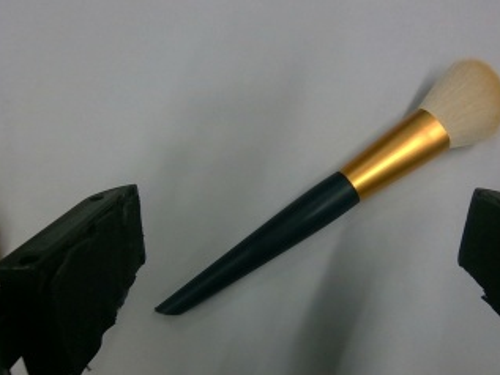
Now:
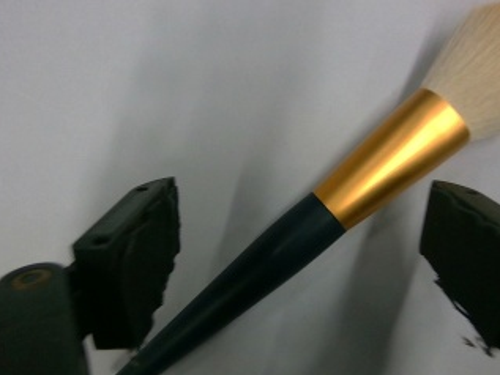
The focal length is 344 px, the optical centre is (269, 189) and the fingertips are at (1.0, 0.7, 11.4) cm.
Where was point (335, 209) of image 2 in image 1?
[353, 182]
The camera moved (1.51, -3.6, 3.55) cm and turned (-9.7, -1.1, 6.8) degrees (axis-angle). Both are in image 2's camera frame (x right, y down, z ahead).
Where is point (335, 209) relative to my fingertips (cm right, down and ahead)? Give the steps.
Same point in image 1: (353, 182)
Lens distortion: small
Without the rotation = (353, 182) rotated by (9.7, 1.1, -6.8) degrees = (357, 112)
Disparity in y = 112 − 209 = -97 px
Pixels from centre = 112 − 189 = -77 px
Depth = (focal length × move down − pixels from centre × move ahead) / disparity = (344 × (-3.6) − (-77) × 3.55) / (-97) = (-1238.4 − (-273.35)) / (-97) = -965.05 / (-97) = 9.9 cm
Right of the camera = (x − centre x) × depth / focal length = (335 − 269) × 9.9 / 344 = 1.9 cm
Down from the camera = (y − centre y) × depth / focal length = (209 − 189) × 9.9 / 344 = 0.6 cm
From the fingertips = (right, down, depth) − fingertips = (1.9, 0.6, 9.9) − (1.0, 0.7, 11.4) = (0.9, -0.1, -1.5) cm
Between the fingers? yes
